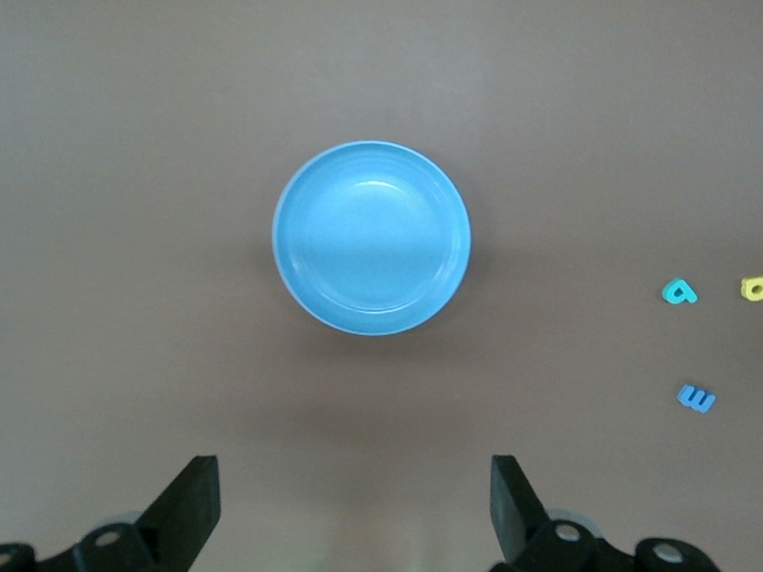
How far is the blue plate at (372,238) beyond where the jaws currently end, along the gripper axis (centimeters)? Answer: 32.3 centimetres
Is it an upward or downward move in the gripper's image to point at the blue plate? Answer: Up
